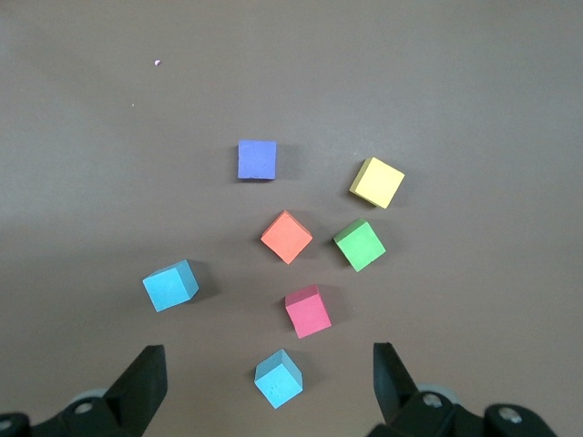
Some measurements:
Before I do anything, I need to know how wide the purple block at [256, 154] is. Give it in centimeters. Around 5.7 centimeters across.
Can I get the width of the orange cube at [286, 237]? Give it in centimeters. That'd be about 6.3 centimeters.
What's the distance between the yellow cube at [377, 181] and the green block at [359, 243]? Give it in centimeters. It comes to 10.2 centimeters.
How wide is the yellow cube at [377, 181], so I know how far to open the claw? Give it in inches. It's about 2.5 inches across.
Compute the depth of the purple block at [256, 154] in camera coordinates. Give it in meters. Depth: 0.553 meters.
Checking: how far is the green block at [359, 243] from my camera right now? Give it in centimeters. Somewhere near 56.1 centimeters.
